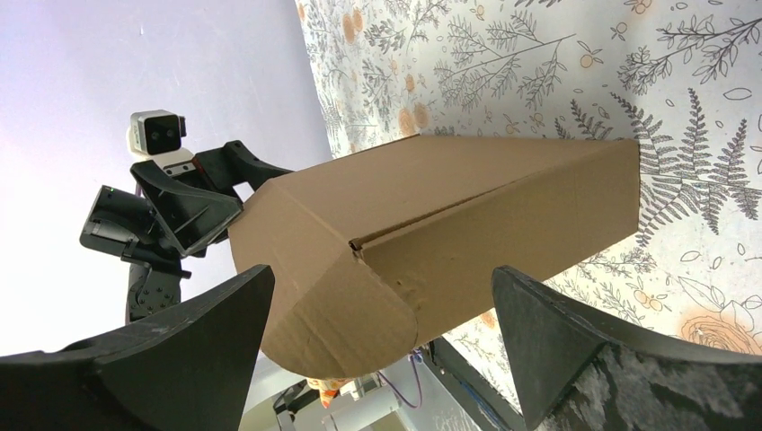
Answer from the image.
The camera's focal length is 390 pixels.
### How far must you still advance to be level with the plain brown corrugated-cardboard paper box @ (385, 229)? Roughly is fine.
3 centimeters

